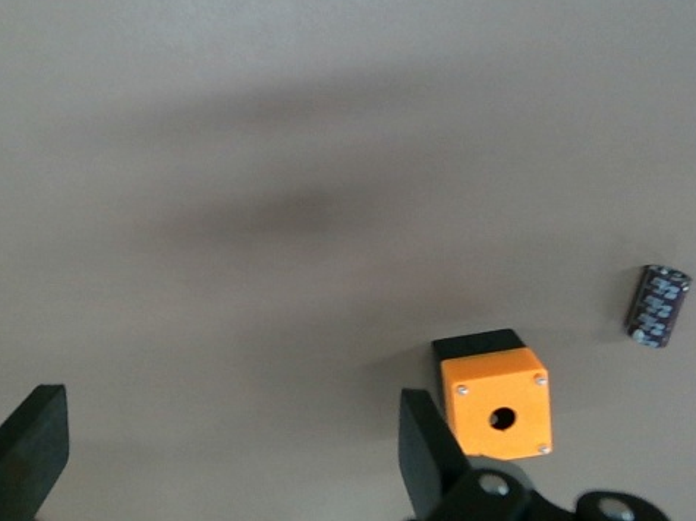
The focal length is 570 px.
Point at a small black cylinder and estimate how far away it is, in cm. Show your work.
Location: (657, 305)
Endpoints: (643, 344), (669, 268)
Apparent span = sqrt((669 - 643)^2 + (344 - 268)^2) = 80 px
Actual span ≈ 6.6 cm
Depth = focal length * actual span / apparent span = 570 * 6.6 / 80 = 47.0 cm
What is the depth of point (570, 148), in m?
0.437
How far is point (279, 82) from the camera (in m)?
0.425
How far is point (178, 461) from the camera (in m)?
0.522
